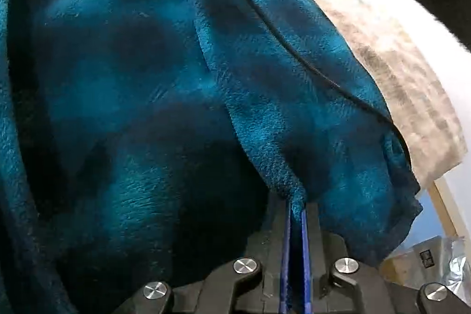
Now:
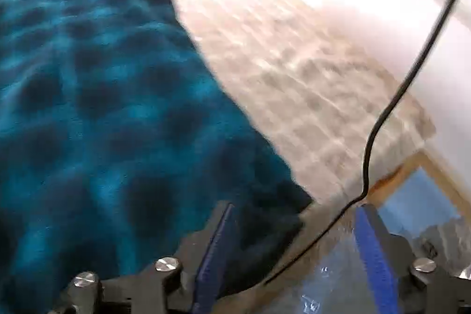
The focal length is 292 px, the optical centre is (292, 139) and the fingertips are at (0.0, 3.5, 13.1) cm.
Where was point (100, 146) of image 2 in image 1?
[238, 71]
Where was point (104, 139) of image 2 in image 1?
[241, 63]
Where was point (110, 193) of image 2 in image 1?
[261, 138]
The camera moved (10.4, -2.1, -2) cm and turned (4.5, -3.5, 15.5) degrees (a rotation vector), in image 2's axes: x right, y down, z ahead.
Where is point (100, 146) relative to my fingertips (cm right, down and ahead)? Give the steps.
In image 1: (238, 71)
Lens distortion: too large to triangulate
Depth by eye ≈ 16.4 cm
Right of the camera ≈ -12.8 cm
Down from the camera ≈ 0.5 cm
Offset = (right, down, depth) - fingertips = (-12.8, 0.5, 16.4) - (0.0, 3.5, 13.1) = (-12.8, -3.0, 3.3) cm
Between the fingers? no
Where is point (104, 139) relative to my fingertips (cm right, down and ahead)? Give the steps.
In image 1: (241, 63)
Lens distortion: too large to triangulate
Depth by eye ≈ 16.9 cm
Right of the camera ≈ -12.9 cm
Down from the camera ≈ 0.0 cm
Offset = (right, down, depth) - fingertips = (-12.9, 0.0, 16.9) - (0.0, 3.5, 13.1) = (-12.9, -3.5, 3.8) cm
Between the fingers? no
